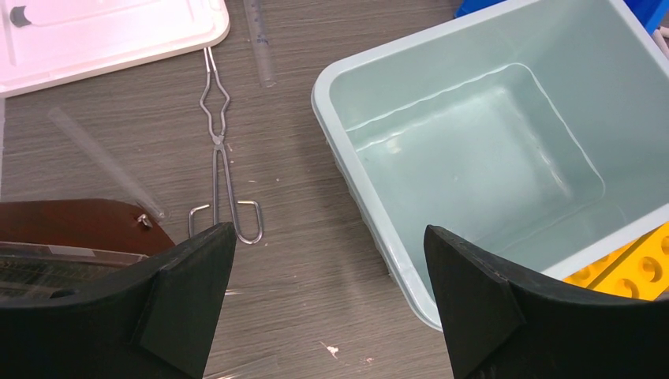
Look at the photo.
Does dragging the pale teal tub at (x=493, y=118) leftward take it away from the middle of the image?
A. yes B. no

B

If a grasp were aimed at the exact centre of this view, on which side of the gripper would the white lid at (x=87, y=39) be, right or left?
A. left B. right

A

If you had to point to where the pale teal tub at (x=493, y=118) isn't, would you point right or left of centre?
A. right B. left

B

